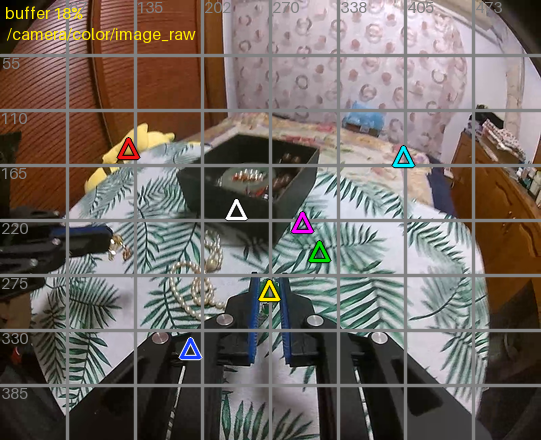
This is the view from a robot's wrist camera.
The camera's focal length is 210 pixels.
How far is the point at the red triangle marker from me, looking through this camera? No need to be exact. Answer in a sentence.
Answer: Measured from the camera, the point at the red triangle marker is 0.58 m away.
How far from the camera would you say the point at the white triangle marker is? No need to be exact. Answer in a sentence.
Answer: The distance between the lens and the point at the white triangle marker is 0.20 m.
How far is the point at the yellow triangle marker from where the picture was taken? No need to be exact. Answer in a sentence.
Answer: Seen from the camera, the point at the yellow triangle marker lies at a depth of 0.12 m.
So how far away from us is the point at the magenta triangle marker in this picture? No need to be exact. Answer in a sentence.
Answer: Relative to the camera, the point at the magenta triangle marker sits at a depth of 0.24 m.
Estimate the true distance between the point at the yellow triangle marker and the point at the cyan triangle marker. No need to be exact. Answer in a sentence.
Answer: The real-world distance between the point at the yellow triangle marker and the point at the cyan triangle marker is approximately 1.29 m.
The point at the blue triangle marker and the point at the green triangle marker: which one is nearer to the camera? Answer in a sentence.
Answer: In the depth comparison of the point at the blue triangle marker and the point at the green triangle marker, the closer one is the point at the blue triangle marker.
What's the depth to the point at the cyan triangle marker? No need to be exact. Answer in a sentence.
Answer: The depth at the point at the cyan triangle marker is 1.01 m.
